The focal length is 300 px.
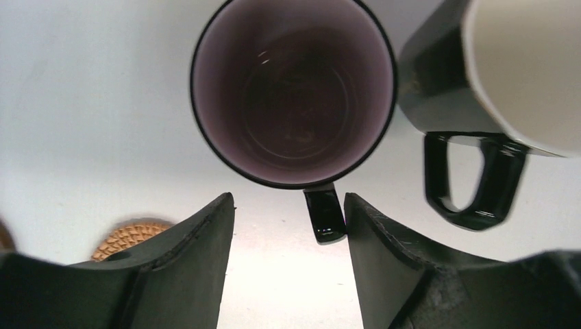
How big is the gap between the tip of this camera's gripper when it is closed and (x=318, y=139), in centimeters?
6.5

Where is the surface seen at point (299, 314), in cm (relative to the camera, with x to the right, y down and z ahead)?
(0.5, 11.3, 22.1)

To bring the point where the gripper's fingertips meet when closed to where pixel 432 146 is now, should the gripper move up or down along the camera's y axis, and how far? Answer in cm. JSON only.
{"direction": "up", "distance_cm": 2.9}

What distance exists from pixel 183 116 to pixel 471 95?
0.585 feet

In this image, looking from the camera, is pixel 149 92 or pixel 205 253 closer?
pixel 205 253

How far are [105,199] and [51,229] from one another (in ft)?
0.157

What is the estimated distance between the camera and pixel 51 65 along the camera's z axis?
0.686ft

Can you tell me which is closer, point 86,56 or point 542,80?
point 542,80

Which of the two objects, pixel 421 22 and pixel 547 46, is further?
pixel 421 22

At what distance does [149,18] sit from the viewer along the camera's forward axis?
20.6 cm

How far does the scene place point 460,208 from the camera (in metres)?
0.214

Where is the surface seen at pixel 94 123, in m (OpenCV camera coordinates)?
(-0.144, -0.030, 0.212)

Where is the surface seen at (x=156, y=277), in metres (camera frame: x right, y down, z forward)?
(-0.029, 0.024, 0.063)

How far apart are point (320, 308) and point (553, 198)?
189 millimetres

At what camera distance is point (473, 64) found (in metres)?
0.098

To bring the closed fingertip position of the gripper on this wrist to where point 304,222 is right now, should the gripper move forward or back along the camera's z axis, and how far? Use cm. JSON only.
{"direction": "forward", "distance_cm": 6.6}

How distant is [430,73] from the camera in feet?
0.422

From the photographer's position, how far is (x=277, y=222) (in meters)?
0.216

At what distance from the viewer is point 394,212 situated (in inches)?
8.45

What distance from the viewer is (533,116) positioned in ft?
0.329

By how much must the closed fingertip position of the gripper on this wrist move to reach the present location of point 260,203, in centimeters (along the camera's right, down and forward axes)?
(-2.2, 1.0, 6.6)

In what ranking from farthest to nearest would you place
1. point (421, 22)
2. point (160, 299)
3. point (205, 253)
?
1. point (421, 22)
2. point (205, 253)
3. point (160, 299)

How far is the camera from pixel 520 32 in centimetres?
9.9

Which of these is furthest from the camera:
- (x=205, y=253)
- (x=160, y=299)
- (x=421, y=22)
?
(x=421, y=22)

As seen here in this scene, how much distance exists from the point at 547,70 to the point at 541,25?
15 mm

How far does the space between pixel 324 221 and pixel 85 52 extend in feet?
0.679

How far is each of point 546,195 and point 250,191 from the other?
215 millimetres
